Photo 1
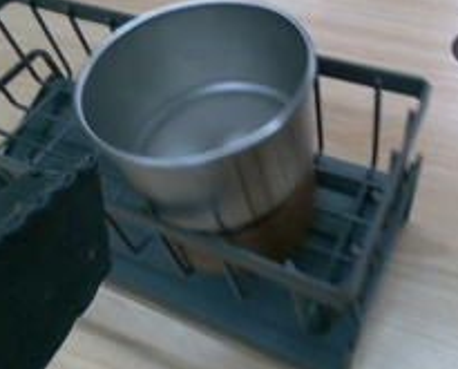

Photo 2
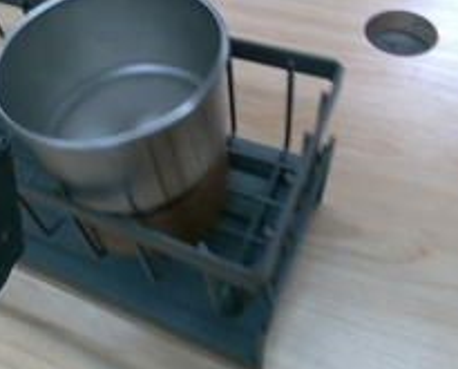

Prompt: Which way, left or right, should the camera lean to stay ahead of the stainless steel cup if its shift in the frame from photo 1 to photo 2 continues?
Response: Left.

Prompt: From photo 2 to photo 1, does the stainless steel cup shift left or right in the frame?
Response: Right.

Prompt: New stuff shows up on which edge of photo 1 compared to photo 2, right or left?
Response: Left.

